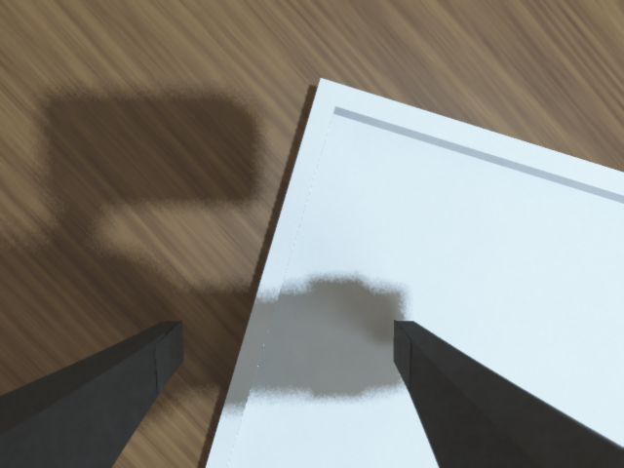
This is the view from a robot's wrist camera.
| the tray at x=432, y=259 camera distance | 15.3 cm |
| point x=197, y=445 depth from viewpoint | 16.2 cm |
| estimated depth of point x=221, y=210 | 15.4 cm |
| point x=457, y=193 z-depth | 15.1 cm |
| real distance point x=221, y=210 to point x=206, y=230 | 1.0 cm |
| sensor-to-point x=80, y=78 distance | 15.0 cm |
